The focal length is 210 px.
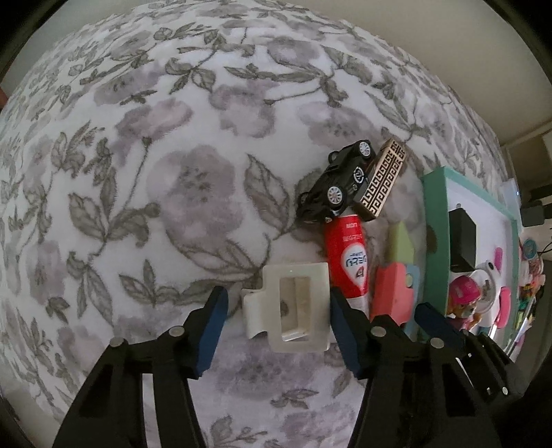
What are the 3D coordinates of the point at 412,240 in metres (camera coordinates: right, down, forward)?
(0.119, 0.003, 0.156)

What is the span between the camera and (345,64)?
0.16 meters

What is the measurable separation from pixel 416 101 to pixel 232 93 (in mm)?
214

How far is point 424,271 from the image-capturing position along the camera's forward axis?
0.510ft

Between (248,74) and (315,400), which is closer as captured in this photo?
(315,400)

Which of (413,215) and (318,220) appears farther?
(413,215)

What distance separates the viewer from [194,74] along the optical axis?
139 mm

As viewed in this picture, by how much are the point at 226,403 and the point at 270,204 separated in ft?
0.48

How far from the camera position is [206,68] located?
142 mm

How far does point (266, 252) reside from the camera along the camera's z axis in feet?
0.44

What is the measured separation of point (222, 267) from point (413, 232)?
0.522ft

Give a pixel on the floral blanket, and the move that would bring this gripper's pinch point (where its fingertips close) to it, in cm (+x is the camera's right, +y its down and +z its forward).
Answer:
(138, 172), offset (-9.7, -8.1, -0.7)

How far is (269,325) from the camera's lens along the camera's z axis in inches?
4.16

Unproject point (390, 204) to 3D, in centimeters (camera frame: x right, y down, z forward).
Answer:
(9.6, -2.7, 15.6)

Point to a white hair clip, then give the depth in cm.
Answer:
[293, 307], 11.3 cm

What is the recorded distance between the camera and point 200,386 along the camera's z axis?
0.11 metres

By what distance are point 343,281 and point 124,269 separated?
0.469ft

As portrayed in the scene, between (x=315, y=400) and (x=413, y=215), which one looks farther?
(x=413, y=215)

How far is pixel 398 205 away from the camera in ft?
0.52
